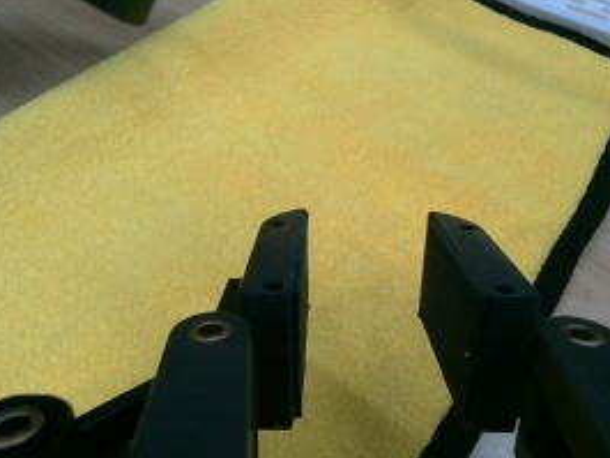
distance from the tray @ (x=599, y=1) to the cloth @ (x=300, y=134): 18.9 cm.
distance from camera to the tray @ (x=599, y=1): 25.9 cm.
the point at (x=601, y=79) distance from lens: 21.6 cm.
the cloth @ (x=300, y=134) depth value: 19.8 cm.
